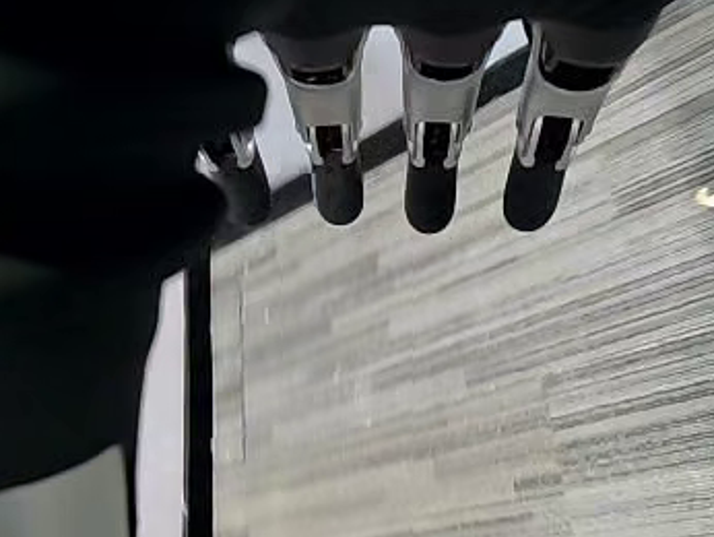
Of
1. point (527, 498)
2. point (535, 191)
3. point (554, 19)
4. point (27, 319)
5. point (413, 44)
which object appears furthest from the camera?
point (527, 498)

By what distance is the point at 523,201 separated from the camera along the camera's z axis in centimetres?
18.0

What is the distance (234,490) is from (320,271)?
0.34m

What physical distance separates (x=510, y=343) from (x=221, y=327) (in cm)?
50.8

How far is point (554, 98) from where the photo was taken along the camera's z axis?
134 mm

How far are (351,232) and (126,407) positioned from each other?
0.87 meters

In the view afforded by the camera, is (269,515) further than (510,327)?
Yes

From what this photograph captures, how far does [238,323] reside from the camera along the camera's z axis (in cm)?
103.0

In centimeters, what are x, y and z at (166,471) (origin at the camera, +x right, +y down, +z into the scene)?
(-27.0, 28.7, 90.1)

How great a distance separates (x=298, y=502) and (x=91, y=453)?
0.83m

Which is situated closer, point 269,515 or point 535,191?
point 535,191

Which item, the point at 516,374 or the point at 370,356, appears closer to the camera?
the point at 516,374

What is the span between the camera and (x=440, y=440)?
0.74m

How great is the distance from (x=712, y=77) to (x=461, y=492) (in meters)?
0.51

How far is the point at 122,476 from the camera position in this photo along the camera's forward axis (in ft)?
0.23

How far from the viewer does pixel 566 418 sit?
2.179 feet

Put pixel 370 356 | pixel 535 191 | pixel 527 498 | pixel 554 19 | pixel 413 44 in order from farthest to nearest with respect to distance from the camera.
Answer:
pixel 370 356 → pixel 527 498 → pixel 535 191 → pixel 413 44 → pixel 554 19

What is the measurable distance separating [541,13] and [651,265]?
2.101ft

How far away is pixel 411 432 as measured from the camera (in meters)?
0.77

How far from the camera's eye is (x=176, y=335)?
3.346ft

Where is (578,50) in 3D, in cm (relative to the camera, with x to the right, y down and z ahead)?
(3.6, -3.5, 11.2)

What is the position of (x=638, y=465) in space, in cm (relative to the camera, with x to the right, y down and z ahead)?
(27.5, 19.1, 60.6)

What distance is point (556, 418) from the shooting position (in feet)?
2.20
